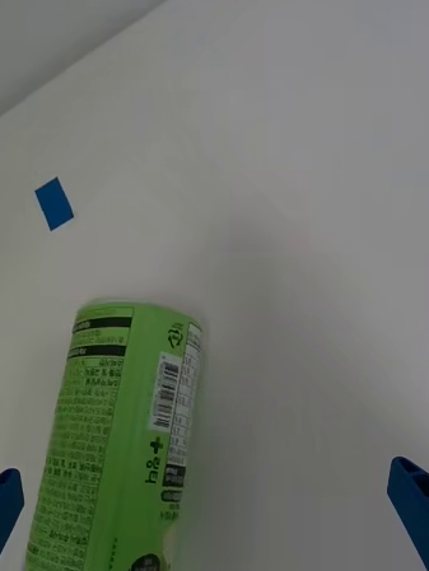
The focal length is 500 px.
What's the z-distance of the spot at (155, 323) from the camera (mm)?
219 mm.
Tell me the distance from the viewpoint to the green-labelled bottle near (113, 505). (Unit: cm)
19.0 cm.
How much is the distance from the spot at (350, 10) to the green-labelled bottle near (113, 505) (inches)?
12.7 in.
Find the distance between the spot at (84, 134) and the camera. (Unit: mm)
353 mm.
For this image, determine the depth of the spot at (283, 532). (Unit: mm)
224 mm.
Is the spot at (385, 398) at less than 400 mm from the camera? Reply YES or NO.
YES.
